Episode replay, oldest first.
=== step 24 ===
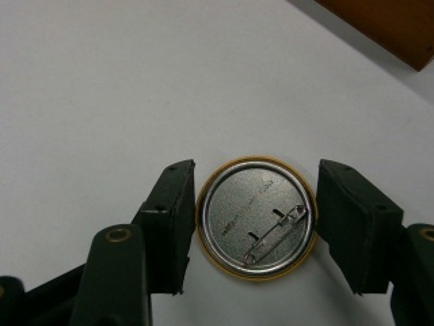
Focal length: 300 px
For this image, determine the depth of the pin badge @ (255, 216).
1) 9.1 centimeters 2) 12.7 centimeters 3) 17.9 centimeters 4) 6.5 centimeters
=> 1) 9.1 centimeters
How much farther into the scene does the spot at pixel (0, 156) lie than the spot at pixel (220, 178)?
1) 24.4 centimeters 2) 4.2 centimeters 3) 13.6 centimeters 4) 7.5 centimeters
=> 2) 4.2 centimeters
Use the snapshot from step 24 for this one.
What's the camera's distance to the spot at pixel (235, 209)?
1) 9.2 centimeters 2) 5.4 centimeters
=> 1) 9.2 centimeters
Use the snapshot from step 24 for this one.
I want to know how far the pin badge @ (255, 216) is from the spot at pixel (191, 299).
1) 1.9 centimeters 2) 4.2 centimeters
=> 2) 4.2 centimeters
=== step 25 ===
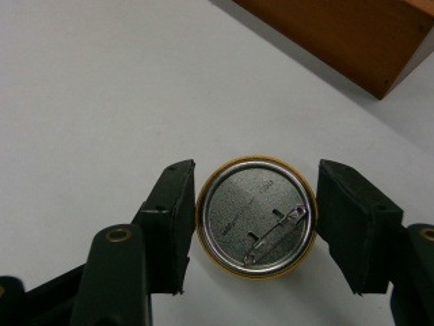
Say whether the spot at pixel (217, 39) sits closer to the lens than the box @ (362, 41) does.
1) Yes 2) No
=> 2) No
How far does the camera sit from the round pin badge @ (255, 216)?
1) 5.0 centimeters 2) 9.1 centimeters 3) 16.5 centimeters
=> 2) 9.1 centimeters
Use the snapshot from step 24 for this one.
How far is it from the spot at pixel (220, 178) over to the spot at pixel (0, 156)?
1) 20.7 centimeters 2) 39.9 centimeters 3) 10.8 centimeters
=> 3) 10.8 centimeters
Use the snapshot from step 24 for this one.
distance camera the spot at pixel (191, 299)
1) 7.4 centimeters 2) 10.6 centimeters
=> 2) 10.6 centimeters
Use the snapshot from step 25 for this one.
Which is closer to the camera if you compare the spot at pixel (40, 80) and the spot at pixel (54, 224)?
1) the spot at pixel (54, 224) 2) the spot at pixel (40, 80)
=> 1) the spot at pixel (54, 224)
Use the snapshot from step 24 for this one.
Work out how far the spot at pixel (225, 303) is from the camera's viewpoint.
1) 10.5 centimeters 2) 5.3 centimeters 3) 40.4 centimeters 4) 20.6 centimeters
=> 1) 10.5 centimeters
